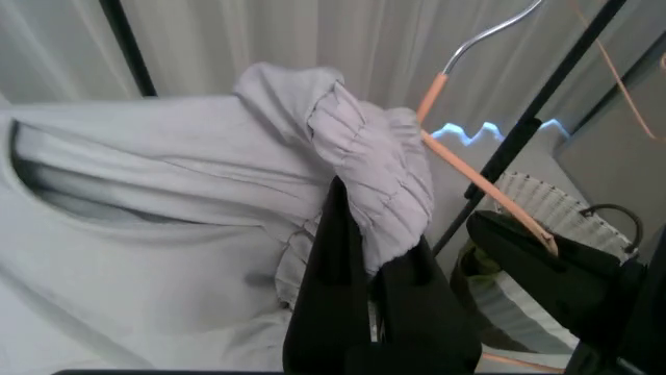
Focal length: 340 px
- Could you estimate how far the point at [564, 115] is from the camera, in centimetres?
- 170.5 centimetres
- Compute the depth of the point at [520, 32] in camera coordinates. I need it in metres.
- 1.223 metres
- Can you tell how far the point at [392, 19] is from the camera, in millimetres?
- 1125 millimetres
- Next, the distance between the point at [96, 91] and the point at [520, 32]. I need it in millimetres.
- 1531 millimetres
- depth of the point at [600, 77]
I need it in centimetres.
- 146.9 centimetres
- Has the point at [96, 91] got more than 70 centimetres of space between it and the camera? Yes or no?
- Yes
